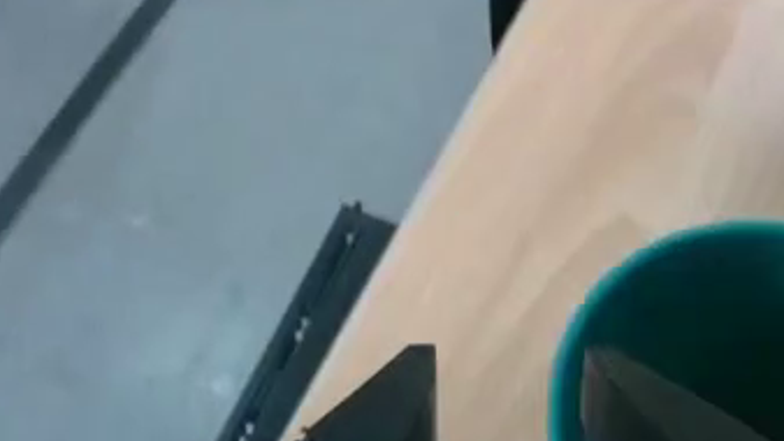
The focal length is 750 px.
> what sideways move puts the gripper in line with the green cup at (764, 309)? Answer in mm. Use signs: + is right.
+60
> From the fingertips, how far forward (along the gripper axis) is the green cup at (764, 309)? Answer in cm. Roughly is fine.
5
